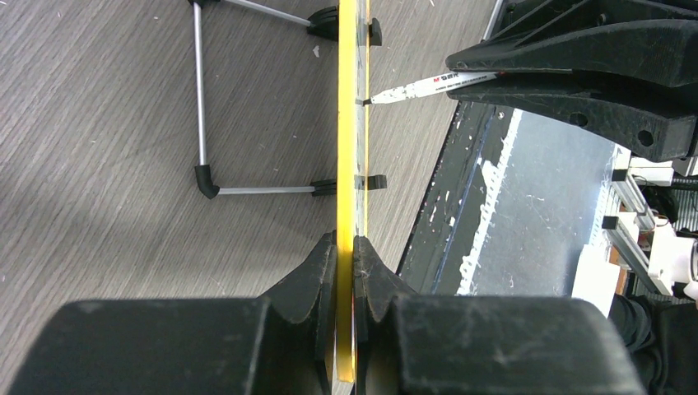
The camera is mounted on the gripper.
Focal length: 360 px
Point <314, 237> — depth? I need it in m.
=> Estimated at 0.327 meters.
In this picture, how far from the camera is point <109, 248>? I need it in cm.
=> Roughly 23.2 centimeters.
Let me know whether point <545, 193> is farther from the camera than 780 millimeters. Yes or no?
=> No.
